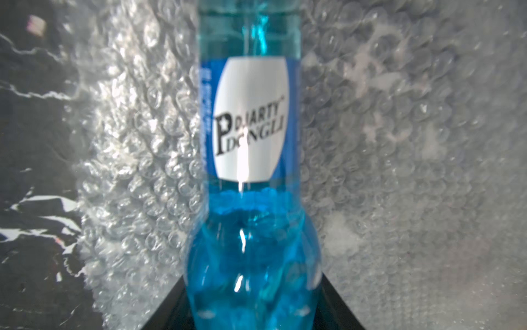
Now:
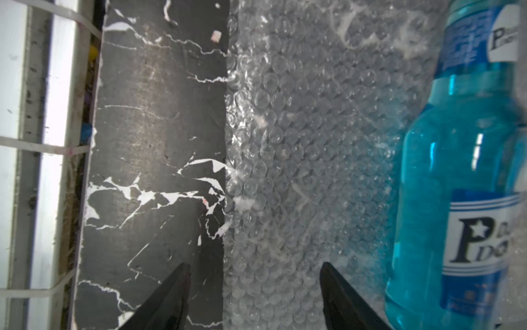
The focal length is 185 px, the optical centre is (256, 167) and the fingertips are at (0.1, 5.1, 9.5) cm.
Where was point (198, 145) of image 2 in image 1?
[36, 180]
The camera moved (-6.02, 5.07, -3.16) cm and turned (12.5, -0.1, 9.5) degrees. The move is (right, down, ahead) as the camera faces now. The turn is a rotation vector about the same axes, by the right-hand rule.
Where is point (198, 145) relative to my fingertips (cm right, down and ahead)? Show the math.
In image 1: (36, 180)
Lens distortion: small
With the camera's turn undone = (36, 180) rotated by (-12.5, 0.1, -9.5) degrees = (32, 261)
Disparity in x = 32 − 198 = -166 px
Pixels from centre = 32 − 256 = -224 px
Depth = (focal length × move right − pixels from centre × move ahead) / disparity = (185 × (-6.02) − (-224) × (-3.16)) / (-166) = (-1113.7 − 707.84) / (-166) = -1821.54 / (-166) = 11.0 cm
Right of the camera = (x − centre x) × depth / focal length = (198 − 256) × 11.0 / 185 = -3.4 cm
Down from the camera = (y − centre y) × depth / focal length = (145 − 167) × 11.0 / 185 = -1.3 cm
From the fingertips = (right, down, depth) − fingertips = (-3.4, -1.3, 11.0) − (0.1, 5.1, 9.5) = (-3.5, -6.4, 1.5) cm
If I closed now, would that point be between the fingertips? no
